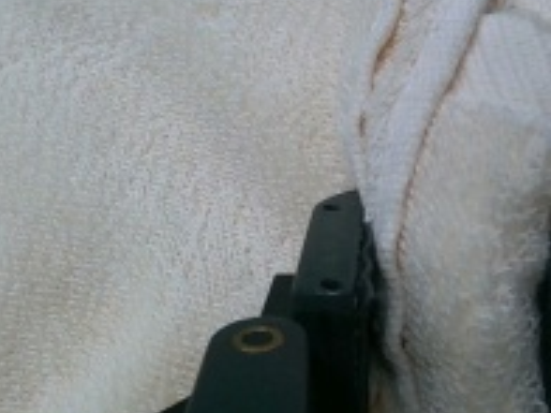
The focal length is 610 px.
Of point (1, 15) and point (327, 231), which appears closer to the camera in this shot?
point (327, 231)

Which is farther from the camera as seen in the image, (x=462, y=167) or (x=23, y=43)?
(x=23, y=43)

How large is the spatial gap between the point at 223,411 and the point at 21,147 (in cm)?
7.7

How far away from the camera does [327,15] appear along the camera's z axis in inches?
3.94

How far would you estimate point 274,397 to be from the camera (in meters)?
0.06

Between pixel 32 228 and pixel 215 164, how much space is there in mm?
33

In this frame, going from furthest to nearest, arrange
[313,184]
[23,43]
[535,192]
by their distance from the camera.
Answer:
[23,43] → [313,184] → [535,192]

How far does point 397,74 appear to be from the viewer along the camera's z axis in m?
0.09

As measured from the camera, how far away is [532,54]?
8.0 centimetres

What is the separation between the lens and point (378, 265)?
8.5cm

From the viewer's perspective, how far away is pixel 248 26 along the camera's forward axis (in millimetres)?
109

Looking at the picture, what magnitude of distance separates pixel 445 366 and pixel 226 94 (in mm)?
59

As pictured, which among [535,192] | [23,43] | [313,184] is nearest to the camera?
[535,192]

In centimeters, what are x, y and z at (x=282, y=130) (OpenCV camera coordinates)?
(0.2, -1.2, 10.1)

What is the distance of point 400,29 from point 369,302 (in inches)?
1.58

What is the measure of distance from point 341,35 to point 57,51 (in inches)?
2.24

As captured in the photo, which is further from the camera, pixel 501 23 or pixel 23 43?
pixel 23 43

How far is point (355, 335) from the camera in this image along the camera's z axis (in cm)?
7.3

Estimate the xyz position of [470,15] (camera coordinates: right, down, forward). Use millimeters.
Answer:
(28, -27, 83)

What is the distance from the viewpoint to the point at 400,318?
8.3 centimetres

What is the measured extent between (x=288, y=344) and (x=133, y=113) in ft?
0.20

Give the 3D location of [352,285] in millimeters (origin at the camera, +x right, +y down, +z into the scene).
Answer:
(10, 10, 74)

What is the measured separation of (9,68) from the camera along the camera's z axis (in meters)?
0.13
